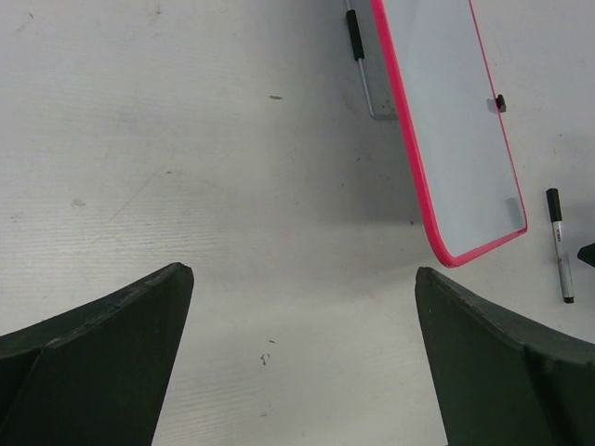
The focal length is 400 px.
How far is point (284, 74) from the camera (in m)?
0.390
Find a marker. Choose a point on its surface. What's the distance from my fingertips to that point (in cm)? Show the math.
Where the fingertips would meet: at (301, 273), depth ≈ 14.9 cm
Marker: at (553, 202), depth ≈ 49.6 cm
Forward = object depth − fingertip depth = 49.6 − 14.9 = 34.7 cm
Right of the fingertips ≈ 30.1 cm
Down from the fingertips ≈ -4.9 cm
Total distance = √(forward² + right² + down²) = √(34.7² + 30.1² + (-4.9)²) = 46.2 cm
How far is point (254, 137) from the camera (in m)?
0.367
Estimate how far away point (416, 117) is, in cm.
22.1
